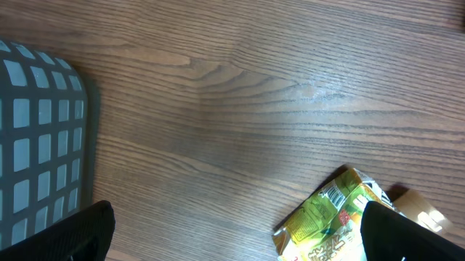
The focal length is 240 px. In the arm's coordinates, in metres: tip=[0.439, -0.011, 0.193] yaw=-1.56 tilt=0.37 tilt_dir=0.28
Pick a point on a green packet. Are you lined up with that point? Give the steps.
Green packet: pixel (317, 236)
Spot straight below the gripper: (248, 141)
Gap right in the picture ≈ 0.078 m
Gap up in the picture ≈ -0.098 m
Picture right, in the arm's axes = (cos(yaw), sin(yaw)) = (cos(-1.56), sin(-1.56)) = (0.011, -1.000)
Picture up, in the arm's axes = (-sin(yaw), cos(yaw)) = (1.000, 0.011)
Move = gap right * picture right + gap up * picture up = 0.078 * (0.011, -1.000) + (-0.098) * (1.000, 0.011) = (-0.097, -0.079) m
Target = tip + move = (0.439, -0.011) + (-0.097, -0.079) = (0.342, -0.090) m
Distance to move = sqrt((-0.097)^2 + (-0.079)^2) = 0.125 m
Lined up (within 0.02 m)? 0.125 >= 0.02, so no
